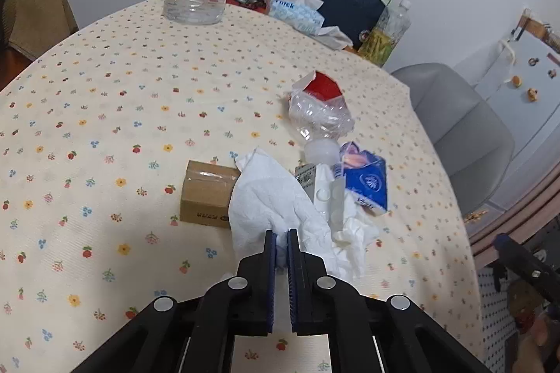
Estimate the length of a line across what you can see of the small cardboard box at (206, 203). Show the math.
Actual span ≈ 3.9 cm
Opposite edges: (203, 225), (213, 164)
Apparent span = √((213 - 203)² + (225 - 164)²) = 62 px
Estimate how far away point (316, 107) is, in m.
0.22
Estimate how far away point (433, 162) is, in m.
0.36
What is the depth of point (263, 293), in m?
0.07
